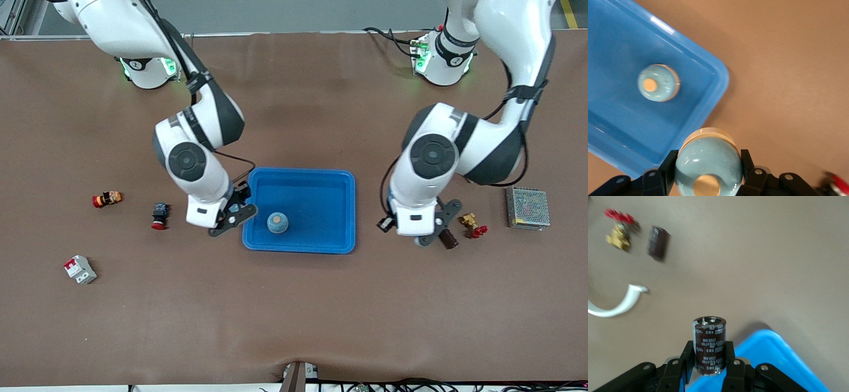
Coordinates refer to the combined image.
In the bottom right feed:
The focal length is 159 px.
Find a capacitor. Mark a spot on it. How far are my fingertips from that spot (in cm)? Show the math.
Where the fingertips would meet: at (709, 355), depth ≈ 16.4 cm
Capacitor: at (709, 345), depth ≈ 13.1 cm
Ahead = object depth − fingertip depth = 13.1 − 16.4 = -3.3 cm
Right of the fingertips ≈ 0.2 cm
Down from the fingertips ≈ -2.1 cm
Straight-line distance = √(ahead² + right² + down²) = √((-3.3)² + 0.2² + (-2.1)²) = 3.9 cm
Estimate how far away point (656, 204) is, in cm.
34.5
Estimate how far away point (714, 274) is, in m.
0.349
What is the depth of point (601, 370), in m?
0.399
